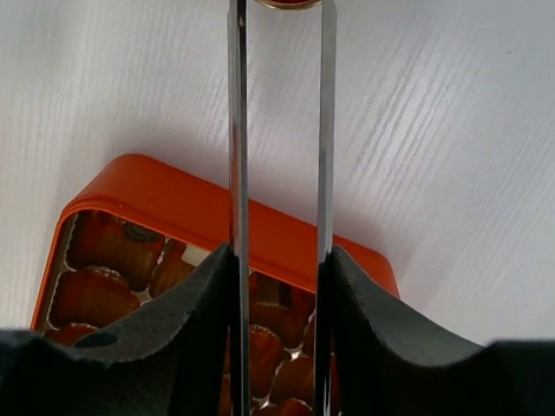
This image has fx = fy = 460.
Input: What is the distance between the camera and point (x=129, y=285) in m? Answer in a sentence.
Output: From the viewpoint of this photo, point (x=129, y=285) is 0.239 m away.
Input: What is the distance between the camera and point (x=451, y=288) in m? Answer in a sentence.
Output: From the viewpoint of this photo, point (x=451, y=288) is 0.287 m away.
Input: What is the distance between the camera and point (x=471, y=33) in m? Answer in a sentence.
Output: From the viewpoint of this photo, point (x=471, y=33) is 0.217 m away.
